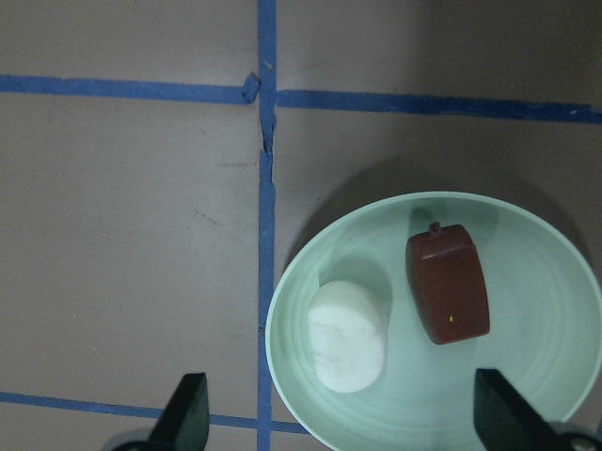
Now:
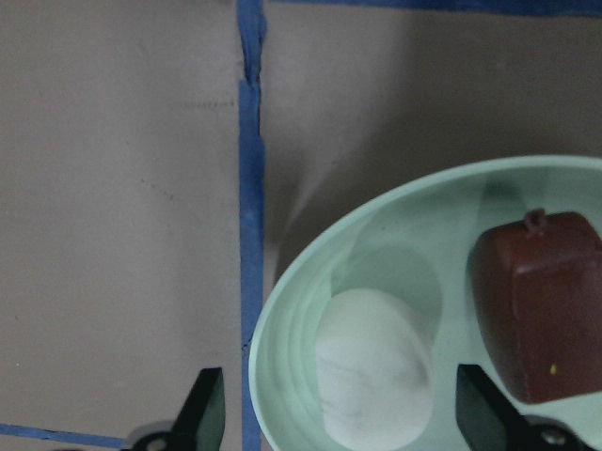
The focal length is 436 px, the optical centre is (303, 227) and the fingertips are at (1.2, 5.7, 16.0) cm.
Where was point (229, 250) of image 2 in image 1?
[251, 258]
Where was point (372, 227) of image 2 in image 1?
[343, 238]
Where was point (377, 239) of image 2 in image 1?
[347, 246]
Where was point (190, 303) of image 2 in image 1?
[223, 297]
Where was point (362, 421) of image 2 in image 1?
[340, 364]
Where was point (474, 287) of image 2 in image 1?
[407, 274]
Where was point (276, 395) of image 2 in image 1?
[283, 359]
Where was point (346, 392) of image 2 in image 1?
[329, 344]
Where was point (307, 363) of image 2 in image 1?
[304, 337]
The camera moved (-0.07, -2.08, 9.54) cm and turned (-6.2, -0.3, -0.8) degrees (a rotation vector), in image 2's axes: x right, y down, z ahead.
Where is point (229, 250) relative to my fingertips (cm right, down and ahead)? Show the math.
In image 1: (251, 258)
Lens distortion: small
With the camera's turn undone = (251, 258) rotated by (6.2, 0.3, 0.8) degrees = (253, 210)
Disparity in y = 210 - 250 = -40 px
Pixels from centre = 210 - 227 = -17 px
Depth = (focal length · move down - pixels from centre · move ahead) / disparity = (436 · (-2.08) - (-17) · 9.54) / (-40) = (-906.88 - (-162.18)) / (-40) = -744.7 / (-40) = 18.6 cm
Right of the camera = (x - centre x) · depth / focal length = (229 - 303) · 18.6 / 436 = -3.2 cm
Down from the camera = (y - centre y) · depth / focal length = (250 - 227) · 18.6 / 436 = 1.0 cm
Offset = (right, down, depth) - fingertips = (-3.2, 1.0, 18.6) - (1.2, 5.7, 16.0) = (-4.4, -4.7, 2.6) cm
Between the fingers? no
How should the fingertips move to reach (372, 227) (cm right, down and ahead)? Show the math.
In image 1: (343, 238)
Lens distortion: small
With the camera's turn undone = (343, 238) rotated by (6.2, 0.3, 0.8) degrees = (346, 191)
Disparity in y = 191 - 227 = -36 px
Pixels from centre = 191 - 227 = -36 px
Depth = (focal length · move down - pixels from centre · move ahead) / disparity = (436 · (-2.08) - (-36) · 9.54) / (-36) = (-906.88 - (-343.44)) / (-36) = -563.44 / (-36) = 15.7 cm
Right of the camera = (x - centre x) · depth / focal length = (372 - 303) · 15.7 / 436 = 2.5 cm
Down from the camera = (y - centre y) · depth / focal length = (227 - 227) · 15.7 / 436 = 0.0 cm
Offset = (right, down, depth) - fingertips = (2.5, 0.0, 15.7) - (1.2, 5.7, 16.0) = (1.3, -5.7, -0.3) cm
Between the fingers? no
